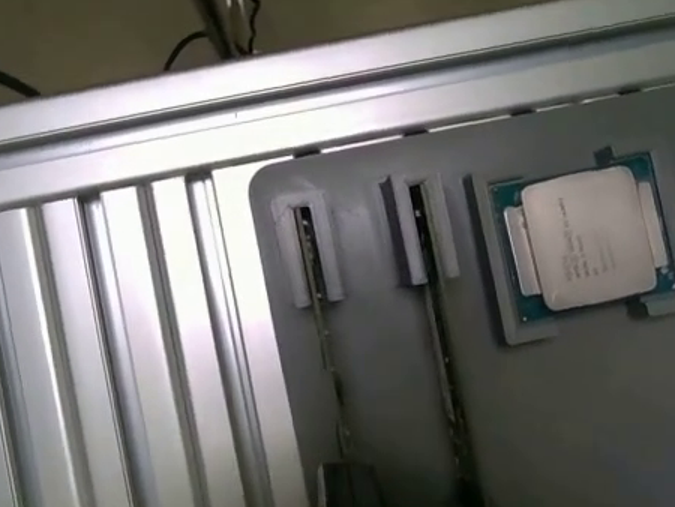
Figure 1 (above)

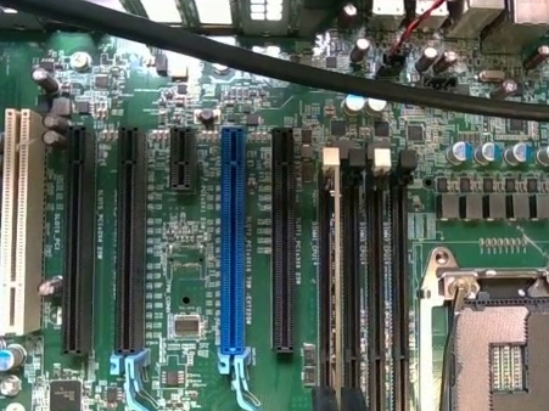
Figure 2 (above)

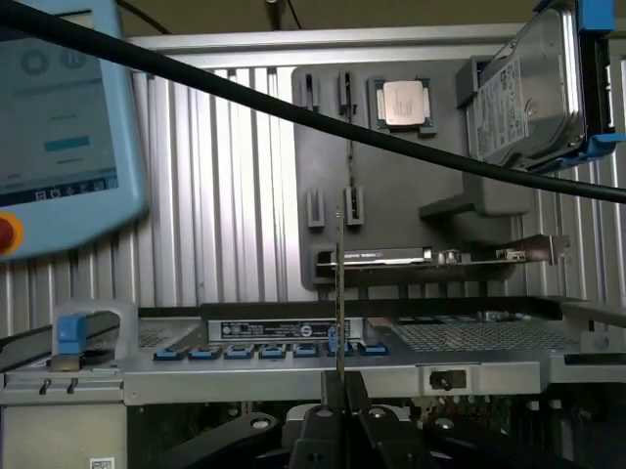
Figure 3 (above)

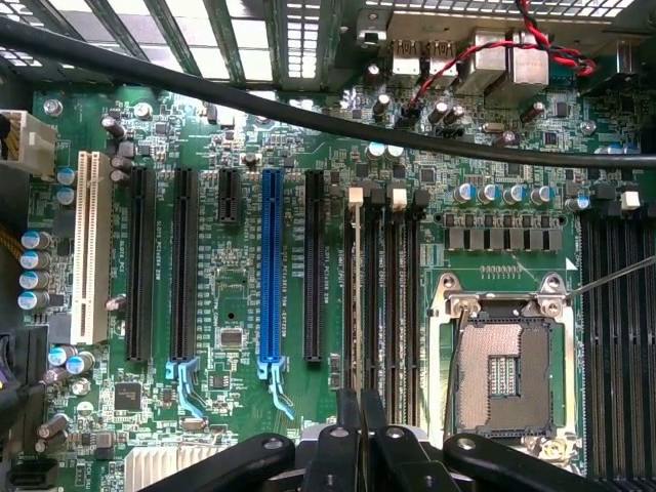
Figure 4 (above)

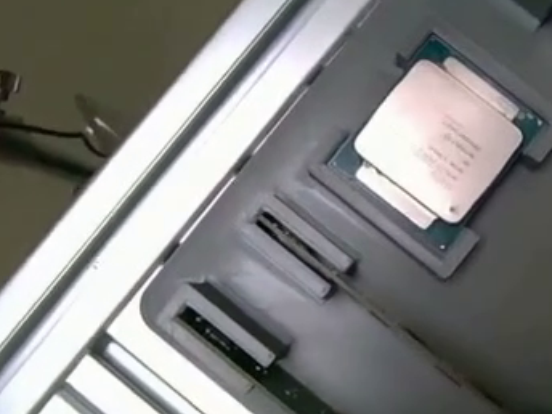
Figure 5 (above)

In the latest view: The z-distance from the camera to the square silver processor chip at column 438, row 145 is 19 centimetres.
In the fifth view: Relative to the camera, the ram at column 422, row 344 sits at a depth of 20 centimetres.
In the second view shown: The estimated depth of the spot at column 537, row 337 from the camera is 20 centimetres.
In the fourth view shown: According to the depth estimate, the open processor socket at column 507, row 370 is 20 centimetres from the camera.
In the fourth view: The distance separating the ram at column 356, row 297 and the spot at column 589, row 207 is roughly 13 centimetres.
